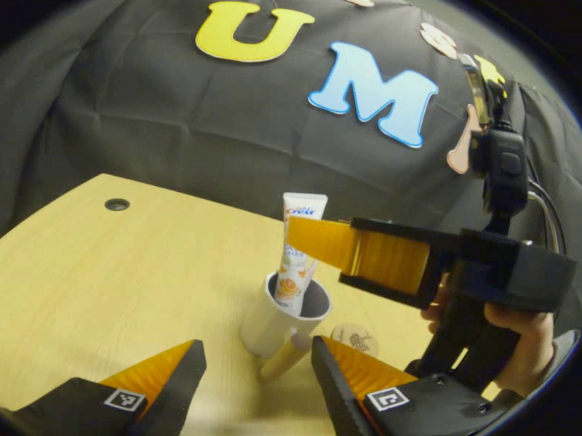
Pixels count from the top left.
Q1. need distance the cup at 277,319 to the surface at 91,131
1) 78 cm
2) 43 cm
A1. 1)

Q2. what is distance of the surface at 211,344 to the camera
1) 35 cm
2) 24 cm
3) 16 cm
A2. 2)

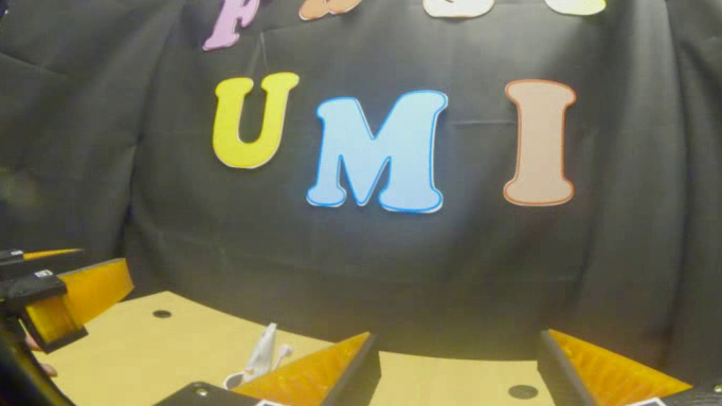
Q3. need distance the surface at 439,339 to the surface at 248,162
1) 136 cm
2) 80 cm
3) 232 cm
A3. 2)

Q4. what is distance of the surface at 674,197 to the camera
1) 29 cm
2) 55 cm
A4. 2)

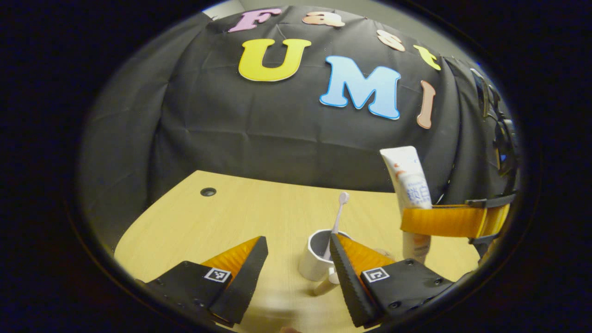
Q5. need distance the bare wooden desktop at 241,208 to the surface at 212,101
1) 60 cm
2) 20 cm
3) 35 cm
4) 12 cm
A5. 1)

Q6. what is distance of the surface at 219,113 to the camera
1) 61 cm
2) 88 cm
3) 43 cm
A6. 1)

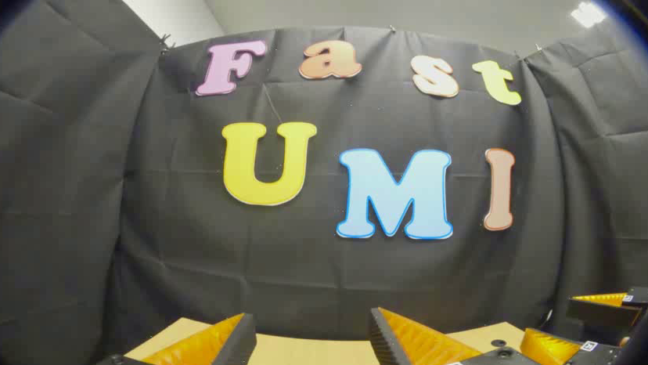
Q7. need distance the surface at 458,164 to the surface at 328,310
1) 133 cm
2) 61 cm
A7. 2)

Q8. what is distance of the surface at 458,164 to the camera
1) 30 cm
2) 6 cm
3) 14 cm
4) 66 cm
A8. 4)

